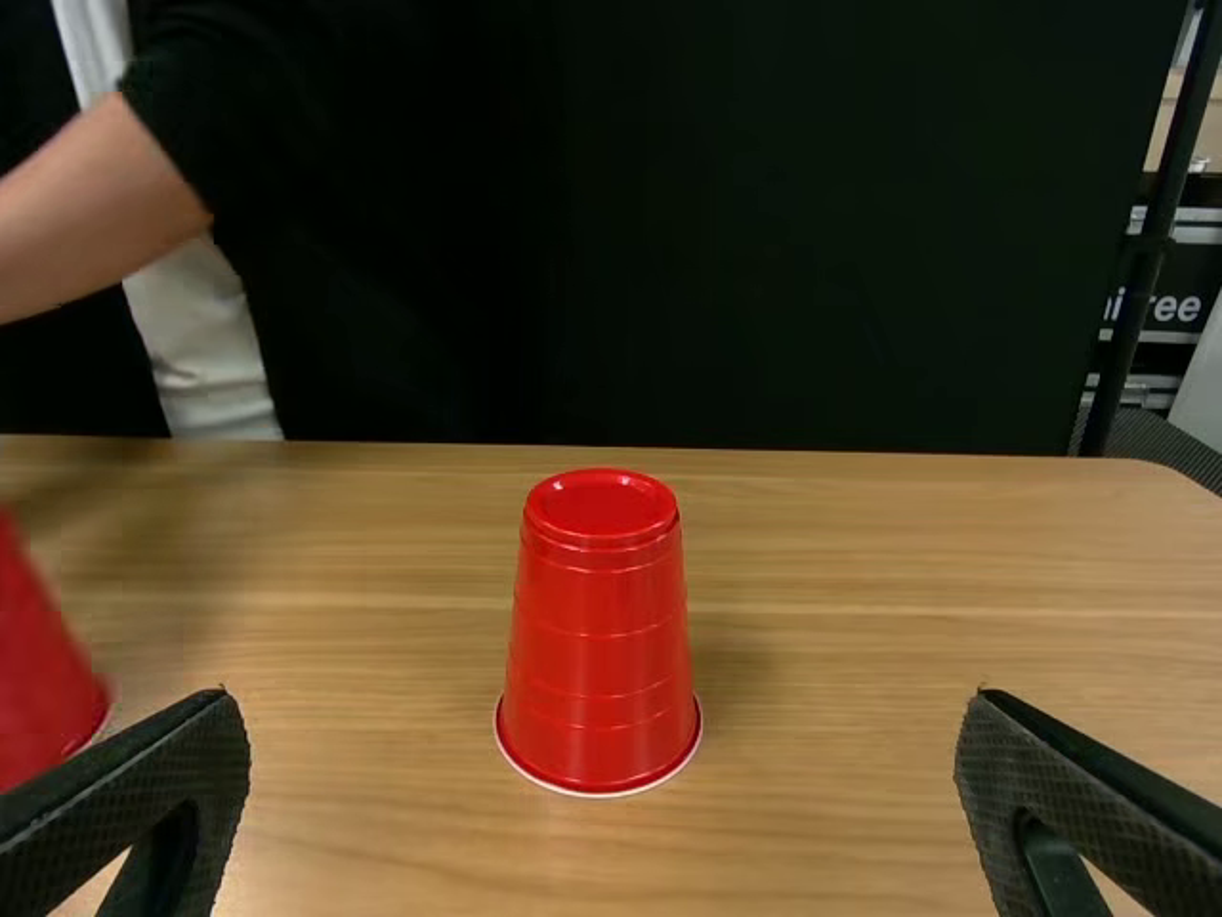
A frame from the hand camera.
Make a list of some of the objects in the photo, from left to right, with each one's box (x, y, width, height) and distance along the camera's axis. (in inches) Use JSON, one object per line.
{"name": "black fabric panel", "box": [537, 0, 647, 455], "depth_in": 31.5}
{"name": "black metal pole", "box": [1081, 0, 141, 457], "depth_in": 36.9}

